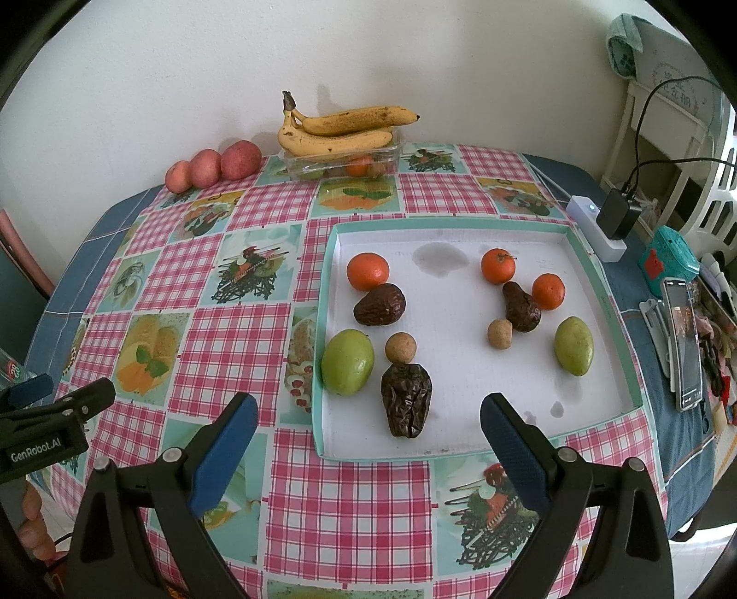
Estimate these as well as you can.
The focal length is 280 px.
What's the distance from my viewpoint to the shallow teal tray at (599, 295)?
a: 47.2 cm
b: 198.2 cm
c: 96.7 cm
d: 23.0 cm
d

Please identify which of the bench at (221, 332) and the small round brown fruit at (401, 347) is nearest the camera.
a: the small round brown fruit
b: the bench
a

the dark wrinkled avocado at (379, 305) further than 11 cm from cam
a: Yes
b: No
a

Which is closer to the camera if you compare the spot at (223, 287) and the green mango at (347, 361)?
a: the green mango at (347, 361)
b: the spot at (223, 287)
a

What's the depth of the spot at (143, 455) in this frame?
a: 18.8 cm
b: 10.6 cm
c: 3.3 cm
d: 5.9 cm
a

